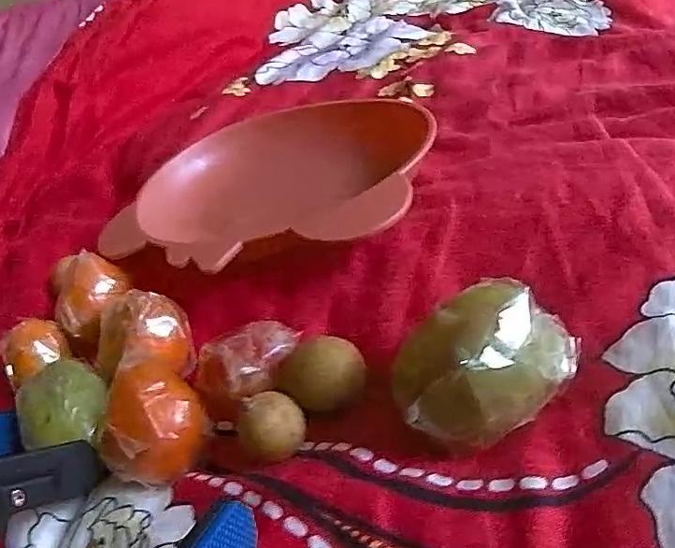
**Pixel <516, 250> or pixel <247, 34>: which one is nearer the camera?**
Pixel <516, 250>

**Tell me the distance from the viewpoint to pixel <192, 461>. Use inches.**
Approximately 7.2 in

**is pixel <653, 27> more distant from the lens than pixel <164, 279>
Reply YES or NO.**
YES

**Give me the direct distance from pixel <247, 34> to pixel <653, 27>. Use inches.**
Approximately 15.6 in

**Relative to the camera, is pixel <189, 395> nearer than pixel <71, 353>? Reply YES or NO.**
YES

